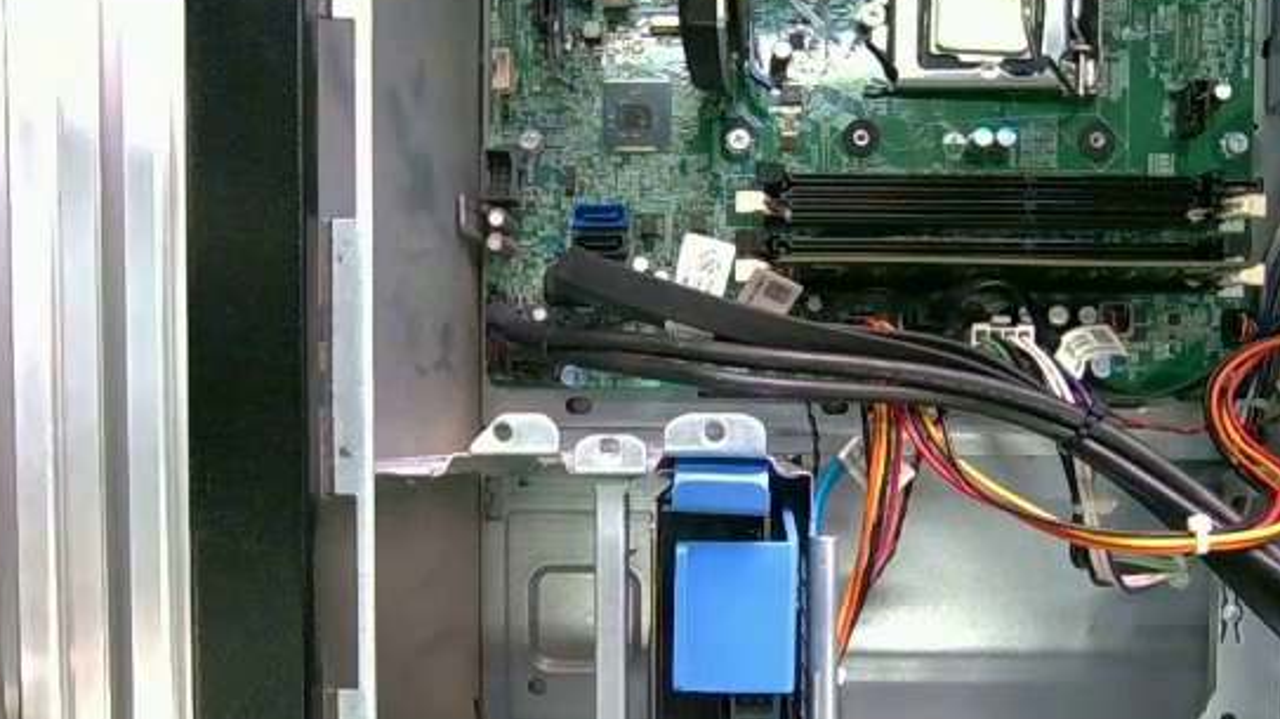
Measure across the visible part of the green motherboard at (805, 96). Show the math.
Actual size ≈ 24.6 cm
Opposite edges: (486, 96), (1255, 96)
Size in pixels = 1255 − 486 = 769 px
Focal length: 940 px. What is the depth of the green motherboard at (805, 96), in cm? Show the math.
Depth = focal length × actual size / size in pixels = 940 × 24.6 / 769 = 30.1 cm
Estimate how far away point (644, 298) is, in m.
0.232
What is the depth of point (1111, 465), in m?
0.234
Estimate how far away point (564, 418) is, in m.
0.307
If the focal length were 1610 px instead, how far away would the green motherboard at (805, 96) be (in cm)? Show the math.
Depth = focal length × actual size / size in pixels = 1610 × 24.6 / 769 = 51.5 cm
